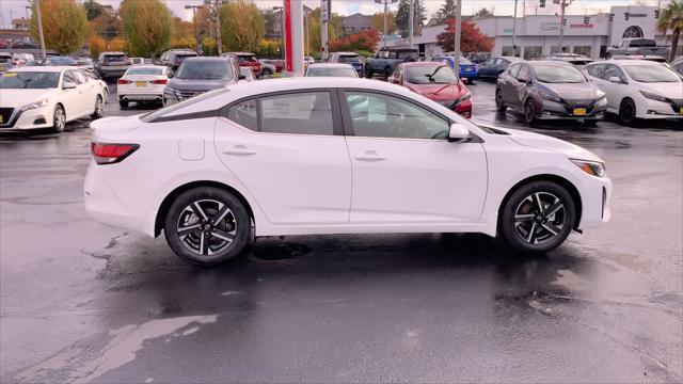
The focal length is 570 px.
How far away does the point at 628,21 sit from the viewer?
212 ft

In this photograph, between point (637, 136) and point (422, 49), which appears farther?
point (422, 49)

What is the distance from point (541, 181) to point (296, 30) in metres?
9.88

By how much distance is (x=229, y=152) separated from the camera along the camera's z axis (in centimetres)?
484

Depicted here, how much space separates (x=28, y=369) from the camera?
349cm

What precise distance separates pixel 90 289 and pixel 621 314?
418 centimetres

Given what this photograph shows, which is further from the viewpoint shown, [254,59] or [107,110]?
[254,59]

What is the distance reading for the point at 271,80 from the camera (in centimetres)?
534

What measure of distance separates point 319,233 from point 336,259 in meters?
0.37

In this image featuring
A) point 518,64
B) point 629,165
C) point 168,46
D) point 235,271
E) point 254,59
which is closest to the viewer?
point 235,271

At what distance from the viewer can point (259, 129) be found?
4.99m

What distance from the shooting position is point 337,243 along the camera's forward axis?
573cm

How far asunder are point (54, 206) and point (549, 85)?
1227 cm

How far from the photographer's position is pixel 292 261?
5242 millimetres

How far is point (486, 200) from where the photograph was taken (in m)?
5.15

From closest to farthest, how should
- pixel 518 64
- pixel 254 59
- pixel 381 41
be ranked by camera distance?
pixel 518 64
pixel 254 59
pixel 381 41

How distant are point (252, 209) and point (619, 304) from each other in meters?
3.08

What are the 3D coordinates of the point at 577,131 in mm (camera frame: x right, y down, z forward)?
(5960, -1520, 14352)

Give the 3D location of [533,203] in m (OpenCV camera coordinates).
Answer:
(1.79, 0.10, 5.32)

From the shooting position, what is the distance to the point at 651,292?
462 cm

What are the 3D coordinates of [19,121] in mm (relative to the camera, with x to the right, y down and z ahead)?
(-7194, -1587, 12727)

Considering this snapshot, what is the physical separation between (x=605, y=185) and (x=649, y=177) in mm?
4313
